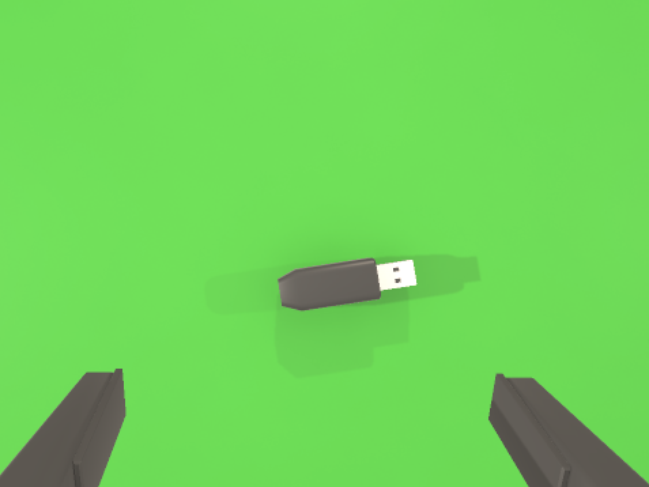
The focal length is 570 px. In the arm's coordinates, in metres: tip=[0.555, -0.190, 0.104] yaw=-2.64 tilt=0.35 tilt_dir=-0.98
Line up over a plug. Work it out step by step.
Plug: pixel (343, 283)
Spot straight below the gripper: (298, 344)
Error right in the picture ≈ 0.013 m
Error up in the picture ≈ 0.021 m
Picture right, in the arm's axes = (cos(yaw), sin(yaw)) = (cos(-2.64), sin(-2.64)) = (-0.877, -0.481)
Picture up, in the arm's axes = (-sin(yaw), cos(yaw)) = (0.481, -0.877)
Move = error right × picture right + error up × picture up = 0.013 × (-0.877, -0.481) + 0.021 × (0.481, -0.877) = (-0.001, -0.025) m
Goal = tip + move = (0.555, -0.190) + (-0.001, -0.025) = (0.554, -0.215) m
Length of the move = √((-0.001)² + (-0.025)²) = 0.025 m
Already lined up (within 0.02 m)? 0.025 ≥ 0.02, so no
